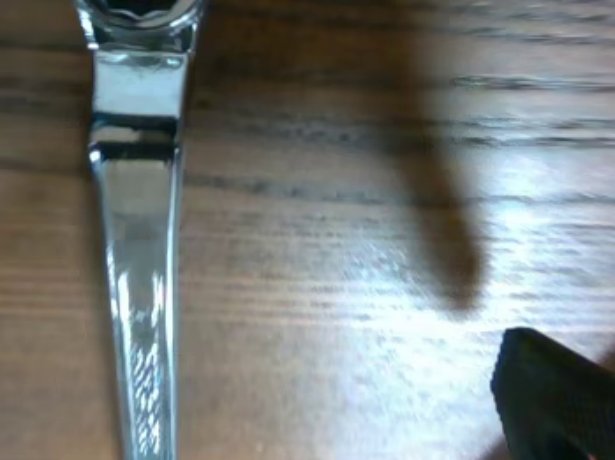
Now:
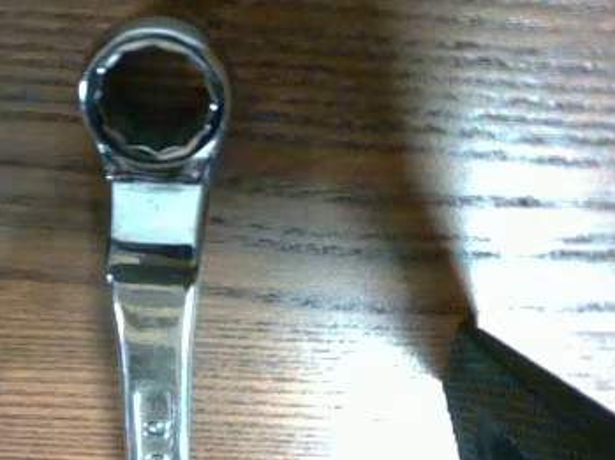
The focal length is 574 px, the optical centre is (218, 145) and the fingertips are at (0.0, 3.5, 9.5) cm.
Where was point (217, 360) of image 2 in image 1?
[204, 255]
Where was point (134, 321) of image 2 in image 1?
[118, 203]
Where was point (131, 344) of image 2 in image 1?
[116, 228]
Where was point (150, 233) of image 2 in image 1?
[133, 104]
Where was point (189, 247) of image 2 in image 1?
[173, 119]
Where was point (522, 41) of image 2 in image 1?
out of view
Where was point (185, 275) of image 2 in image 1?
[169, 152]
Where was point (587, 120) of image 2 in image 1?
out of view
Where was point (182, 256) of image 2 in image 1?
[166, 129]
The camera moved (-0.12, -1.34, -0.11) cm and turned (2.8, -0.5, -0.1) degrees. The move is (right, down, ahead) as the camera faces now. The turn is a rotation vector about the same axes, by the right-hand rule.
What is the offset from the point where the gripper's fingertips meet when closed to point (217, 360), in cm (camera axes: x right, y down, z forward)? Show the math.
In image 1: (204, 255)
Lens distortion: small
Corrected for the turn = (204, 255) rotated by (-2.8, 0.5, 0.1) degrees = (209, 284)
Disparity in y = 284 - 360 = -76 px
Pixels from centre = 284 - 145 = 139 px
Depth = (focal length * move down - pixels from centre * move ahead) / disparity = (574 * (-1.34) - 139 * (-0.11)) / (-76) = (-769.16 - (-15.29)) / (-76) = -753.87 / (-76) = 9.9 cm
Right of the camera = (x - centre x) * depth / focal length = (217 - 218) * 9.9 / 574 = 0.0 cm
Down from the camera = (y - centre y) * depth / focal length = (360 - 145) * 9.9 / 574 = 3.7 cm
From the fingertips = (right, down, depth) - fingertips = (0.0, 3.7, 9.9) - (0.0, 3.5, 9.5) = (0.0, 0.2, 0.4) cm
Is that point where the fingertips would close? yes
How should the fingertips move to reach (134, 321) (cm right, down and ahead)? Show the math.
In image 1: (118, 203)
Lens distortion: small
Corrected for the turn = (118, 203) rotated by (-2.8, 0.5, 0.1) degrees = (122, 231)
Disparity in y = 231 - 321 = -90 px
Pixels from centre = 231 - 145 = 86 px
Depth = (focal length * move down - pixels from centre * move ahead) / disparity = (574 * (-1.34) - 86 * (-0.11)) / (-90) = (-769.16 - (-9.46)) / (-90) = -759.7 / (-90) = 8.4 cm
Right of the camera = (x - centre x) * depth / focal length = (134 - 218) * 8.4 / 574 = -1.2 cm
Down from the camera = (y - centre y) * depth / focal length = (321 - 145) * 8.4 / 574 = 2.6 cm
From the fingertips = (right, down, depth) - fingertips = (-1.2, 2.6, 8.4) - (0.0, 3.5, 9.5) = (-1.2, -0.9, -1.1) cm
Is that point where the fingertips would close? maybe
